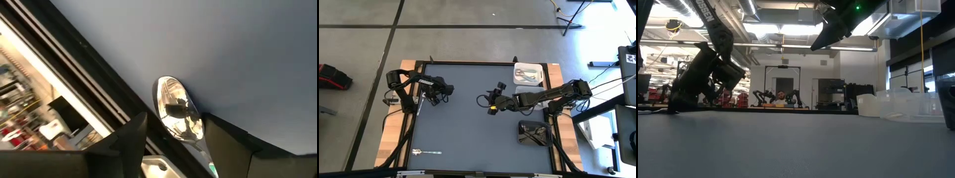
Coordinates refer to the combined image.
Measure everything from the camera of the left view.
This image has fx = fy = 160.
### What is the distance between the camera and the shiny silver spoon at (179, 114), in m? A rough figure will do. Return JSON.
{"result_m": 0.11}

